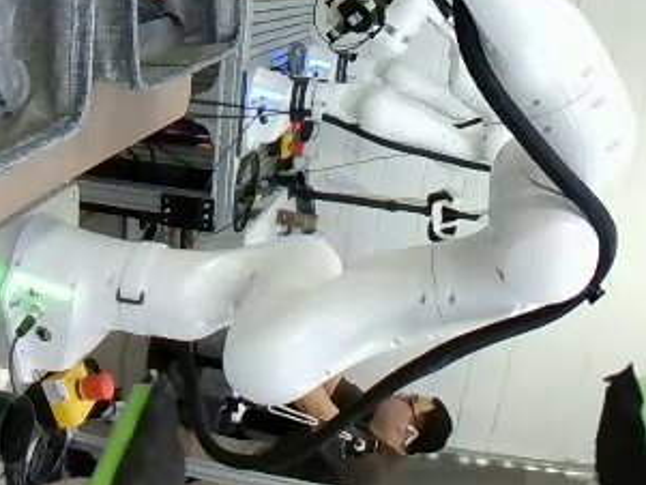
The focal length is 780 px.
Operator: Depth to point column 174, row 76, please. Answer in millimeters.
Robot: 732 mm
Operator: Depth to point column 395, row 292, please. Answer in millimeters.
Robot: 802 mm
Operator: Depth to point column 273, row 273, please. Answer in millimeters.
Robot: 902 mm
